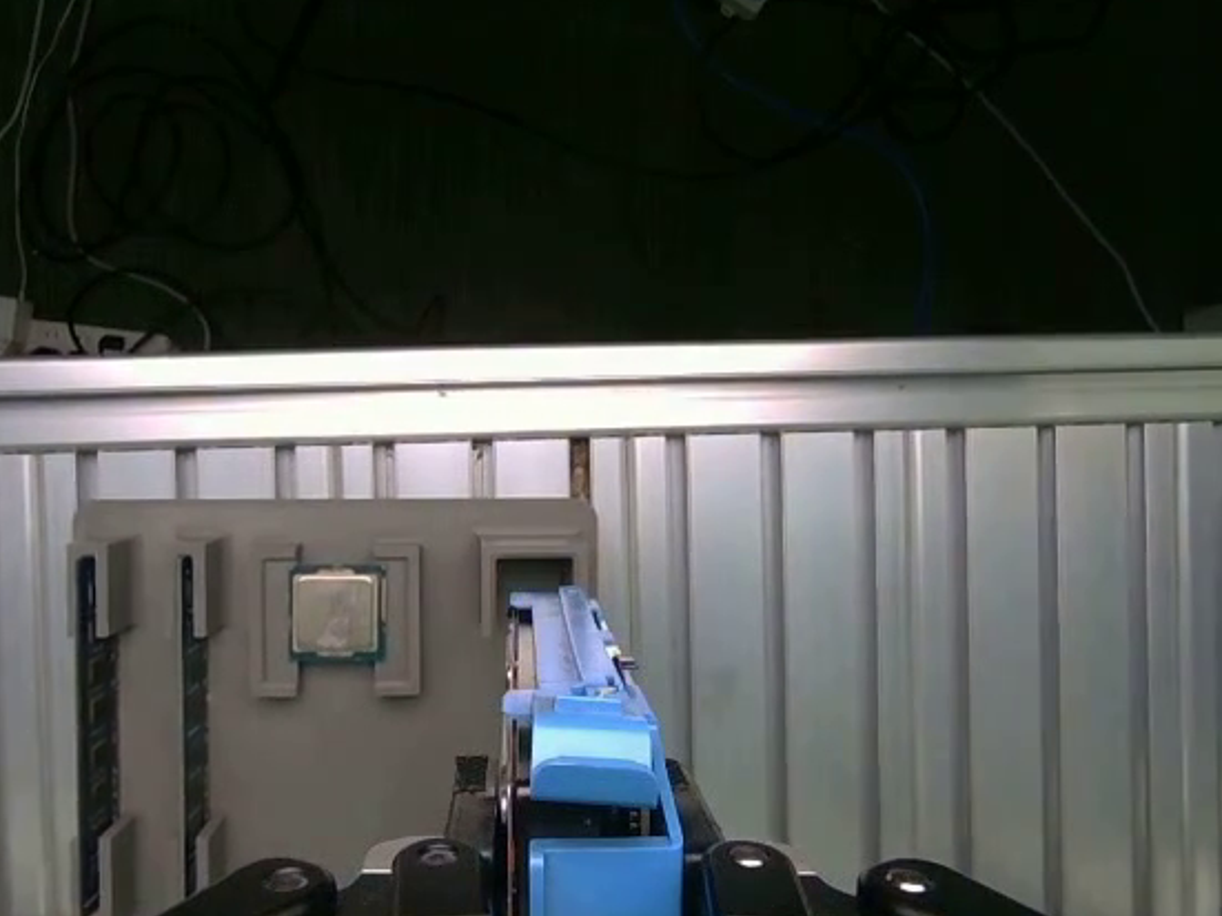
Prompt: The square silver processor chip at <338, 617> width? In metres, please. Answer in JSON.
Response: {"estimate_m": 0.036}

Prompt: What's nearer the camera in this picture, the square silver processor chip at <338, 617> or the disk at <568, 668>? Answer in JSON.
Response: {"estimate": "disk"}

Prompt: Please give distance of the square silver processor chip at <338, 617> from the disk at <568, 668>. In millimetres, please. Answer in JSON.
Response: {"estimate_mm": 179}

